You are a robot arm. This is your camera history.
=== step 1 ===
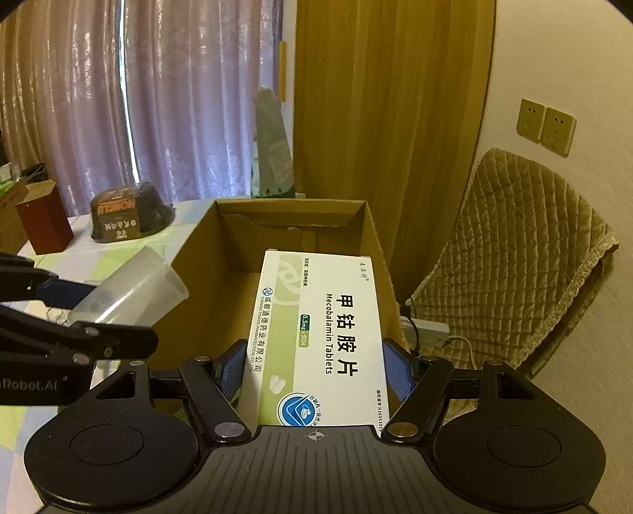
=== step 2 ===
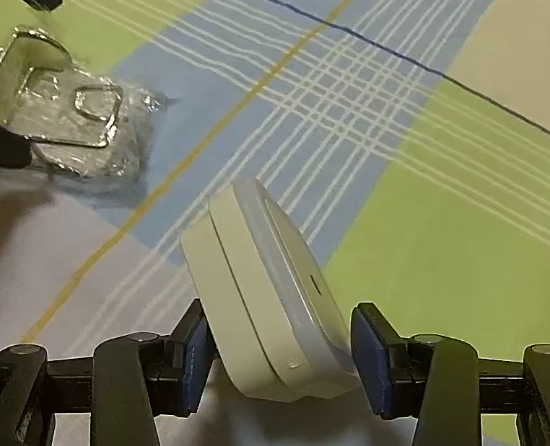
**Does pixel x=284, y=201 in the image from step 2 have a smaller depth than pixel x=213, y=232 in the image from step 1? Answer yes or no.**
Yes

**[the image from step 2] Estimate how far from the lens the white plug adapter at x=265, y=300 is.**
Approximately 0.123 m

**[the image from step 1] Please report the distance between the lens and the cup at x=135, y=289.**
Approximately 0.140 m

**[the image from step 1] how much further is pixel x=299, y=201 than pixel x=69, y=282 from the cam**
Approximately 0.246 m

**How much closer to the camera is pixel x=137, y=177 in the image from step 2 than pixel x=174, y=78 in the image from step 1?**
0.866 m

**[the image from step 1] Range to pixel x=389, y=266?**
Approximately 0.909 m

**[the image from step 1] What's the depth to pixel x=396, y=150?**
Approximately 0.668 m

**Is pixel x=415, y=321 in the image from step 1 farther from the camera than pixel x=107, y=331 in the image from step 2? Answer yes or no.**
Yes

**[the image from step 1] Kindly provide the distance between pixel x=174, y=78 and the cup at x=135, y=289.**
Approximately 1.476 m

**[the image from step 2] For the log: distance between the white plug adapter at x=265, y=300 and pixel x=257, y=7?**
Approximately 0.226 m

